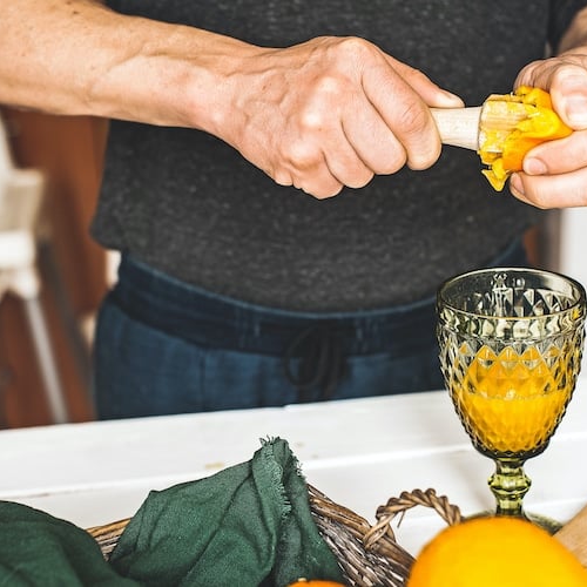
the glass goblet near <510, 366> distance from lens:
97.6cm
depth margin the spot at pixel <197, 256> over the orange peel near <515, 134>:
28.2cm
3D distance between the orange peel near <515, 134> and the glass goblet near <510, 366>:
14.6cm
